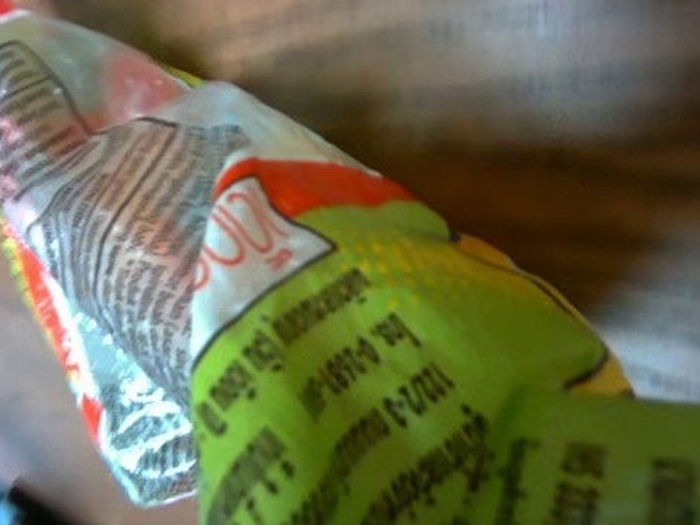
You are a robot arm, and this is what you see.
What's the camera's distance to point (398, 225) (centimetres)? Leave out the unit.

7.0

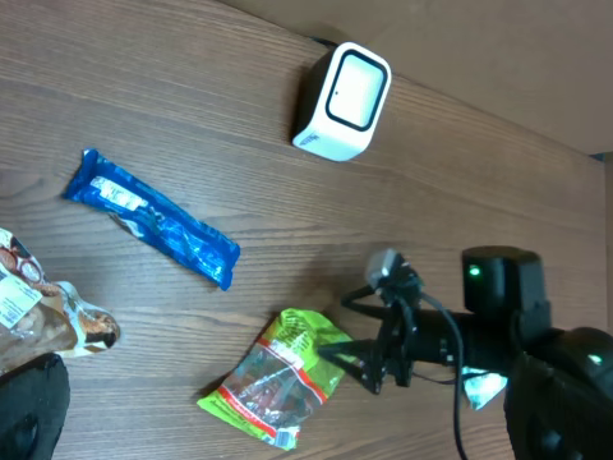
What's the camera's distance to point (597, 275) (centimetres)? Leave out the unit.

94.7

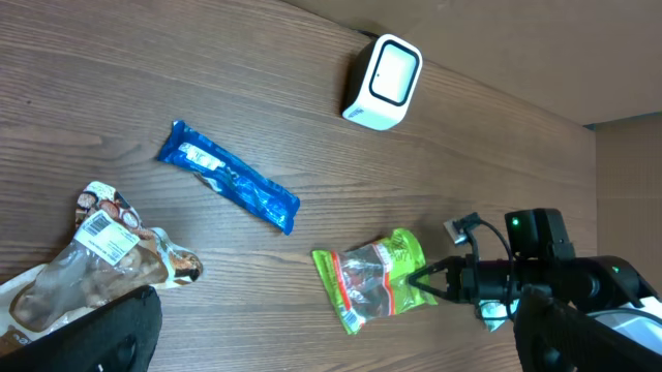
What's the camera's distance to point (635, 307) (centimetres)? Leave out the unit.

36.9

